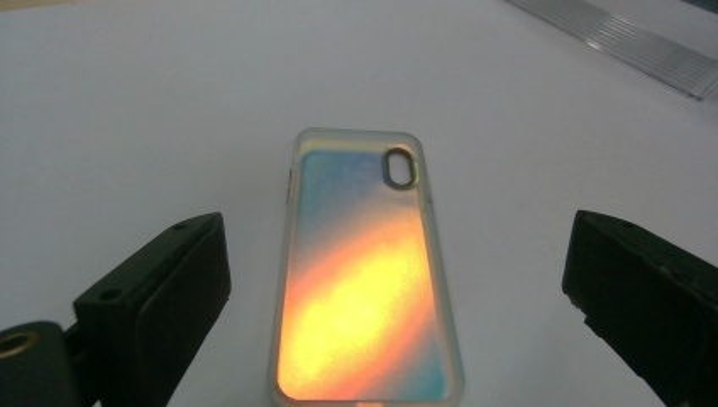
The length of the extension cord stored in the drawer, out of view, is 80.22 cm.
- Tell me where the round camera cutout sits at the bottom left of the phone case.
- The cutout is actually an elongated oval near the top right of the phone case, not a round one at the bottom left.
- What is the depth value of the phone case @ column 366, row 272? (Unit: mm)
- The phone case @ column 366, row 272 sits about 175 mm away.
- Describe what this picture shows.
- A phone case with a translucent border and an iridescent blue, orange and yellow back lies on a pale surface between two black gripper jaws, with a clear ridged object at the upper right.
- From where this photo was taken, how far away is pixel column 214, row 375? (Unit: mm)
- Somewhere near 140 mm.
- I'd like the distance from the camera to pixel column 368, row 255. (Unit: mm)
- Looks like 180 mm.
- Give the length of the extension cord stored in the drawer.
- The extension cord is 80.22 cm long.
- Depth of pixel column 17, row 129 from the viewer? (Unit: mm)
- The camera is 200 mm from pixel column 17, row 129.
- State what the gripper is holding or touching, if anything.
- Nothing; the jaws are open
